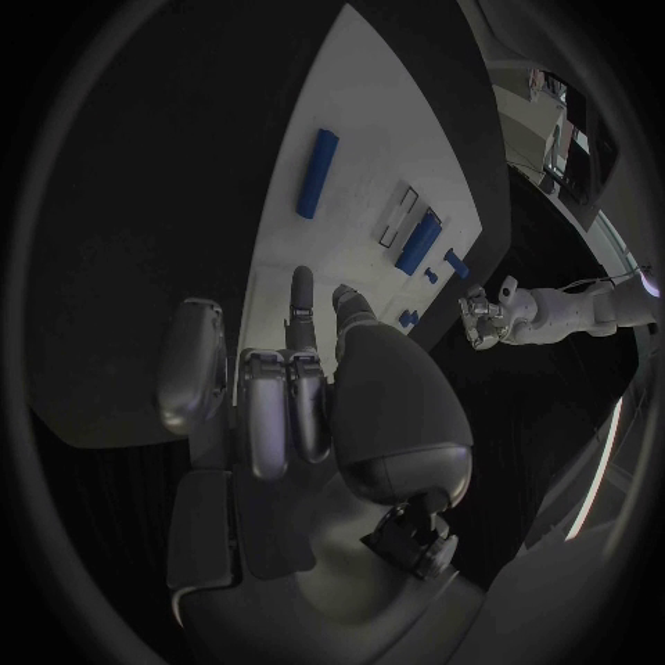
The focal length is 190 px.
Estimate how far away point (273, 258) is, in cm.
14.8
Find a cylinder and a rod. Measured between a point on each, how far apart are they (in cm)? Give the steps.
Cylinder: at (420, 238), depth: about 17.9 cm
Rod: at (316, 172), depth: about 10.6 cm
Difference across the image: about 10.8 cm
Depth difference = 17.9 - 10.6 = 7.3 cm
Total distance = sqrt(difference across the image^2 + depth difference^2) = sqrt(10.8^2 + 7.3^2) = 13.0 cm
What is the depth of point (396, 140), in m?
0.123
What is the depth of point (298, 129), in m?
0.094
